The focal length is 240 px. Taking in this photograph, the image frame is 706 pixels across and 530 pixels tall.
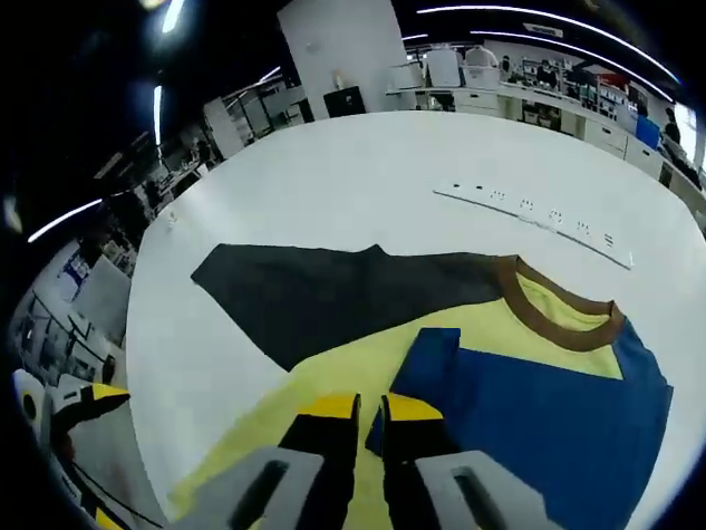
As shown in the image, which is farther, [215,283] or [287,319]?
[215,283]

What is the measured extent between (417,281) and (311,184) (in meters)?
0.318

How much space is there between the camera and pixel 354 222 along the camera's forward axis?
0.301 meters

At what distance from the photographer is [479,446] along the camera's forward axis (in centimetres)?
9.6

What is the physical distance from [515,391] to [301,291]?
0.689ft

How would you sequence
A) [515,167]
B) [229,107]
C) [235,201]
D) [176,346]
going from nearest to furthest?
[176,346] < [515,167] < [235,201] < [229,107]

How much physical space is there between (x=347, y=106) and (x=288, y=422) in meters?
2.635

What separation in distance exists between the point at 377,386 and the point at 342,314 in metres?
0.074

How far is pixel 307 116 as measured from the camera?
9.251 feet

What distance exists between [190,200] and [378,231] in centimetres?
101.6

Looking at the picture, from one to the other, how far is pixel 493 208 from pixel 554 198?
112mm

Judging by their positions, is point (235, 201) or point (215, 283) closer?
point (215, 283)

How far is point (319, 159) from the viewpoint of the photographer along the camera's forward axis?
0.544 metres

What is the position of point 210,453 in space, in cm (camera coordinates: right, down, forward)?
(-14.0, 17.1, 13.6)

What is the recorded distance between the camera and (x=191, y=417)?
168 mm

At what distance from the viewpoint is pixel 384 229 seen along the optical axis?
10.79 inches

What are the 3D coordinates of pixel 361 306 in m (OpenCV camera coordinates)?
(0.008, 0.036, 0.202)

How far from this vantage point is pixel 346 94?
77.80 inches

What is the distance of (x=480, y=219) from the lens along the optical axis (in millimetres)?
242

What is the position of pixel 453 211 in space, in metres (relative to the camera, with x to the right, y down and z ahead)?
(0.121, -0.067, 0.263)

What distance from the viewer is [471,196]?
27.4 cm

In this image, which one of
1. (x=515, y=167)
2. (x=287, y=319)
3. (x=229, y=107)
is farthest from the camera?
(x=229, y=107)

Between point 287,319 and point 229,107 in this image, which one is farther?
point 229,107
